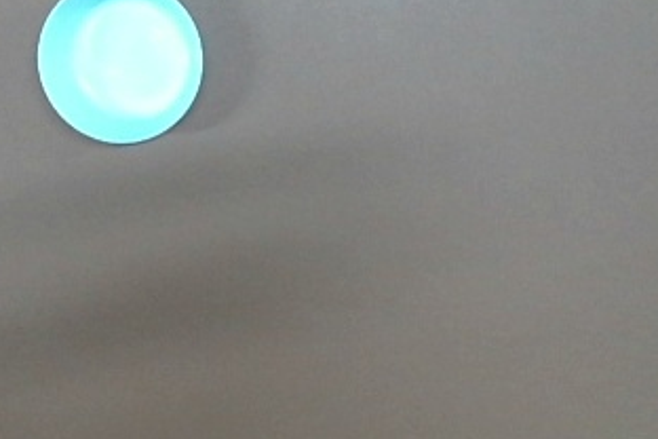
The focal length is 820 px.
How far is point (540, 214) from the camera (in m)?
0.624
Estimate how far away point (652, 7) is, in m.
0.593
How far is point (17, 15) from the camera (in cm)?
61.5
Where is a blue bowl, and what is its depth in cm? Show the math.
Location: (121, 62)
Edge pixels: (36, 60), (203, 60)
Apparent size = 203 - 36 = 167 px
True size ≈ 12.1 cm
Depth = focal length · true size / apparent size = 820 · 12.1 / 167 = 59.4 cm
